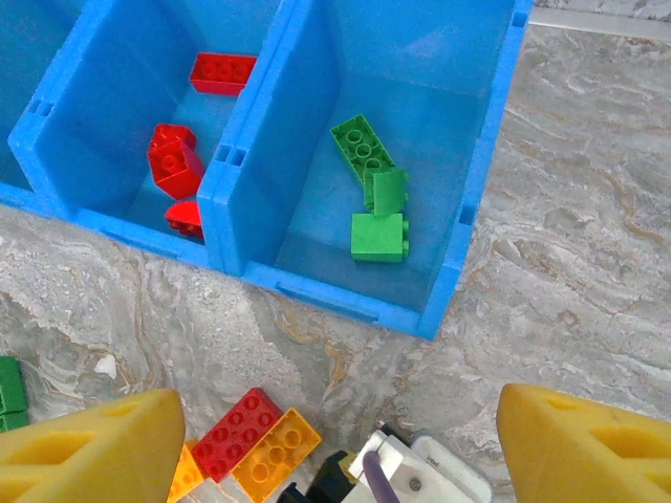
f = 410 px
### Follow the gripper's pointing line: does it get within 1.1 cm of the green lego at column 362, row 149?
Nope.

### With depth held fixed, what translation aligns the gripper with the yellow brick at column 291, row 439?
Left 3.3 cm / down 17.6 cm.

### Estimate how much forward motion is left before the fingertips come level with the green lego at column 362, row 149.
28.0 cm.

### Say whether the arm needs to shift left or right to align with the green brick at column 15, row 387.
Left.

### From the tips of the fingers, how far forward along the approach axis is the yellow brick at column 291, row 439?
13.9 cm.

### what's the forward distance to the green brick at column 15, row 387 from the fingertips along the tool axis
19.2 cm.

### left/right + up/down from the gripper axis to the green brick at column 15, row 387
Left 27.1 cm / down 17.7 cm.

